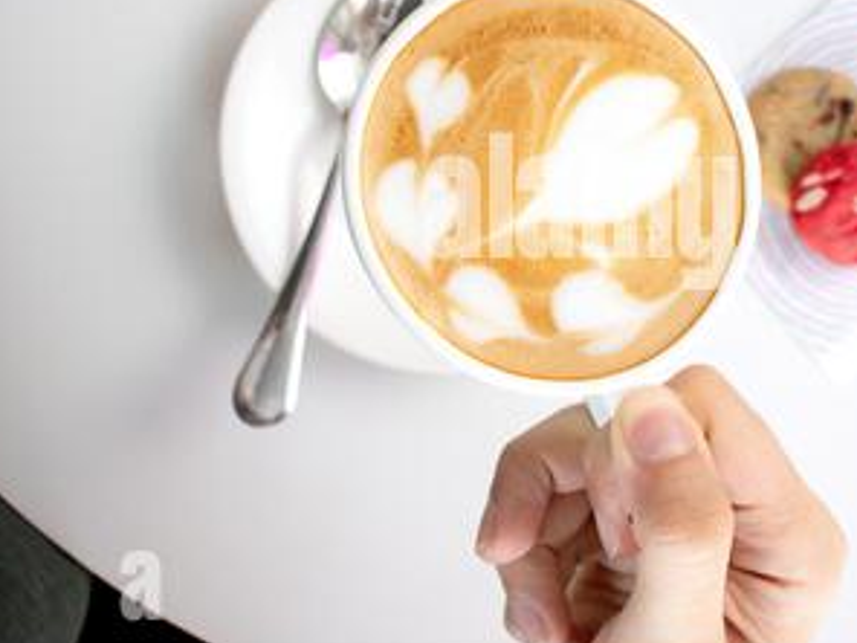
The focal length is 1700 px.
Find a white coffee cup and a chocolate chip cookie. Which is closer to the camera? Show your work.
White coffee cup: at (435, 334), depth ≈ 44.8 cm
Chocolate chip cookie: at (806, 123), depth ≈ 52.2 cm
Comparison: 44.8 < 52.2
Closer: white coffee cup
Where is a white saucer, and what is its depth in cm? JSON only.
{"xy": [308, 131], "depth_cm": 48.7}
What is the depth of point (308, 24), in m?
0.486
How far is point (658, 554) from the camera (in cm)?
43.1
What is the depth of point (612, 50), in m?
0.446
